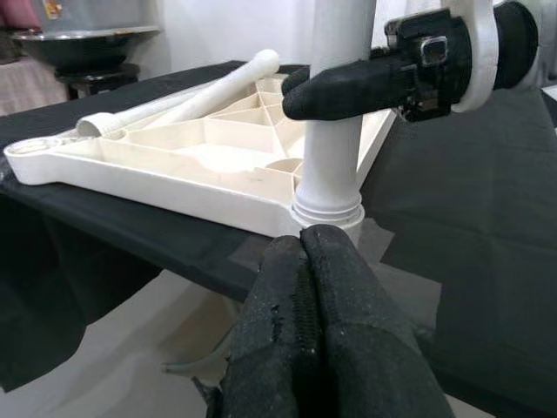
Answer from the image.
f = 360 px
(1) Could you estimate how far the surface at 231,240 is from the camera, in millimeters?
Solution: 270 millimeters
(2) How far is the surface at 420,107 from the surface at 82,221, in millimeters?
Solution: 285 millimeters
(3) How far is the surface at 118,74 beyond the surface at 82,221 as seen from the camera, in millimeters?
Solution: 694 millimeters
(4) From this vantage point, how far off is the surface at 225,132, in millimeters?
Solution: 419 millimeters
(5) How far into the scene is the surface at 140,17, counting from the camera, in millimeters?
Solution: 988 millimeters
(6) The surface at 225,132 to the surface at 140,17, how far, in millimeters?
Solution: 798 millimeters
